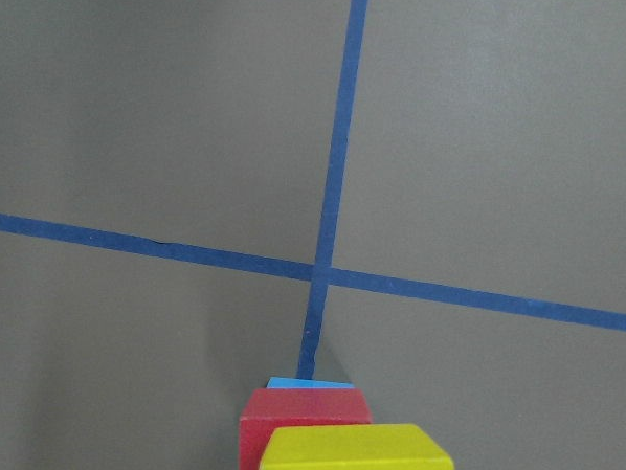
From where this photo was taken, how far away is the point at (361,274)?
It's roughly 28.6 centimeters from the lens.

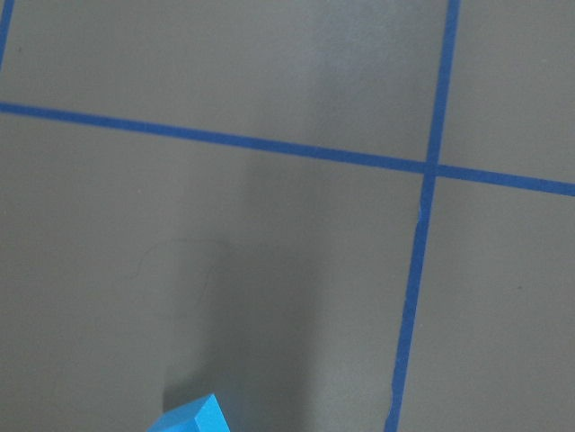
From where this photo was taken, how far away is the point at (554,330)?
It's roughly 33.4 centimeters from the lens.

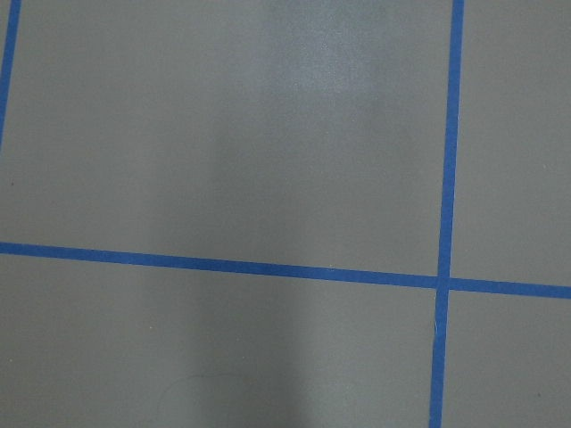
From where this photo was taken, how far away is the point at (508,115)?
It's roughly 35.0 centimeters from the lens.

